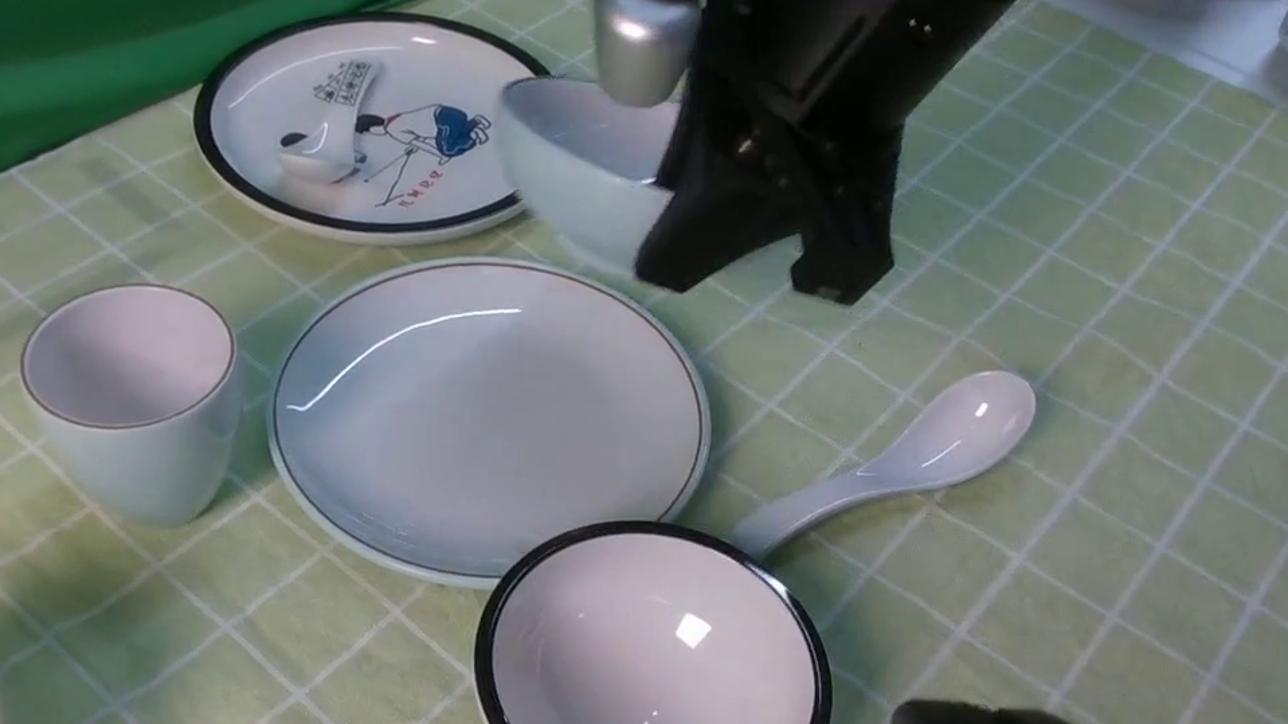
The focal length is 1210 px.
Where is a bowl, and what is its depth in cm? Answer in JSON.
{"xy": [652, 660], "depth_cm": 41.8}
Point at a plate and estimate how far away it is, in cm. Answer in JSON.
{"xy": [490, 407], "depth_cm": 51.3}
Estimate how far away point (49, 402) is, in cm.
42.3
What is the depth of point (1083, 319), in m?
0.585
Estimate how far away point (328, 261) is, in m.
0.573
